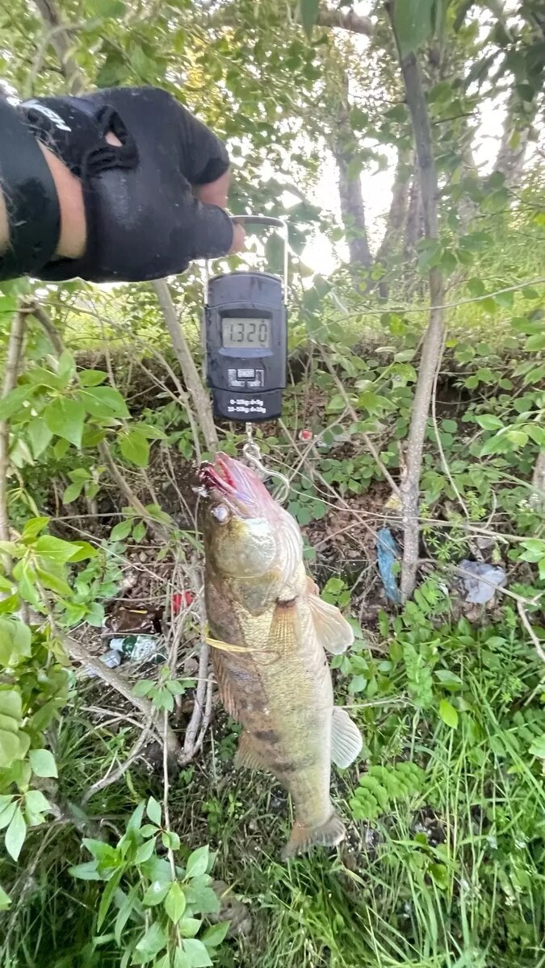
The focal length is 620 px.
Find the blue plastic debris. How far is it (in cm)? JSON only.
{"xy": [388, 563], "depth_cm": 107.3}
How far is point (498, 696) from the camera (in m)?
0.991
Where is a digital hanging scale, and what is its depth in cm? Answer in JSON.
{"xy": [246, 337], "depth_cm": 56.5}
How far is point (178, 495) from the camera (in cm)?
120.3
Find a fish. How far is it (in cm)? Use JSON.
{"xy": [274, 648], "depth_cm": 65.9}
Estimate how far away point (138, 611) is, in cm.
121.9
